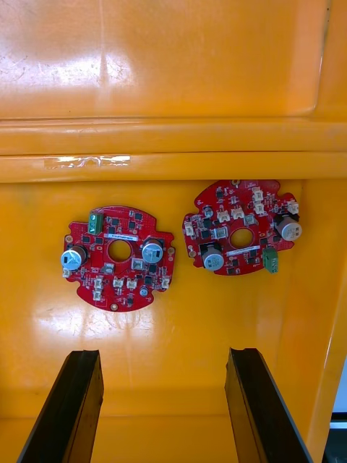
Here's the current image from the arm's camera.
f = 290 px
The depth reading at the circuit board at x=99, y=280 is 23.6 cm.
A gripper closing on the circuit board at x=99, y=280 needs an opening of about 8.7 cm.
